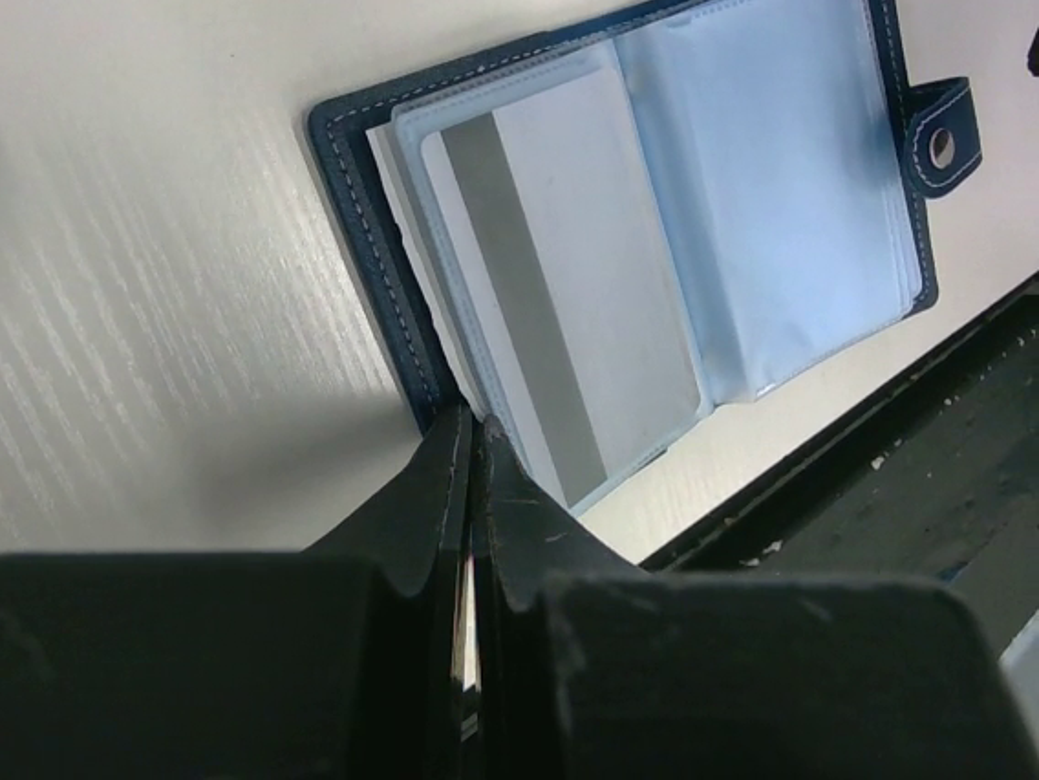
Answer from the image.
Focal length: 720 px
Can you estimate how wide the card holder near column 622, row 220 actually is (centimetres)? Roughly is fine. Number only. 10
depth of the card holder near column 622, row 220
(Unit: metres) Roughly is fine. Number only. 0.16
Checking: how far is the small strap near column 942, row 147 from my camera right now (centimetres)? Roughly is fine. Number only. 18
